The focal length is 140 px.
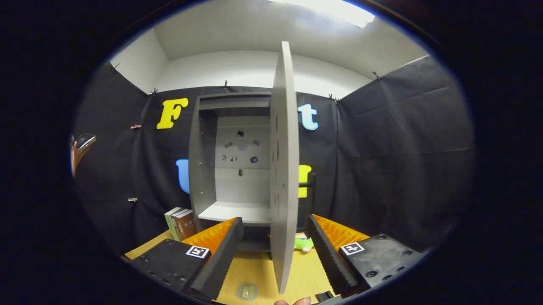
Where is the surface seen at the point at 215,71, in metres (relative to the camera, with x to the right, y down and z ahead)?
(-0.641, -1.069, 1.118)

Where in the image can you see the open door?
[284, 169]

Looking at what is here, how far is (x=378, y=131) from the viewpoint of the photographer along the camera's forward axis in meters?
0.826

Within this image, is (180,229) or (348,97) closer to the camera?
(180,229)

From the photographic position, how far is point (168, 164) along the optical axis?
83.1 centimetres

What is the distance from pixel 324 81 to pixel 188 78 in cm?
163.4

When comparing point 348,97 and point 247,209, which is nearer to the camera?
point 247,209

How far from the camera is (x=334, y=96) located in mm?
1437

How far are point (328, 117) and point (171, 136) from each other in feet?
4.946

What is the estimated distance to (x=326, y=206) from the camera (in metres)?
1.252

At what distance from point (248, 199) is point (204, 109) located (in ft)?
2.078

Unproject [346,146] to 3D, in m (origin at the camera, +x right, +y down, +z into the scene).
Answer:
(0.704, -0.133, 1.246)

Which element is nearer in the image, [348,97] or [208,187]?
[208,187]

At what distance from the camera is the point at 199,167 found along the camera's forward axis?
1.949ft

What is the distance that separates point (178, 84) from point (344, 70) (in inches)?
90.05

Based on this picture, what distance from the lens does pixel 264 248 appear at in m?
0.511

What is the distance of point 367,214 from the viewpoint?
836mm

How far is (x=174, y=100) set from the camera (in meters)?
0.881
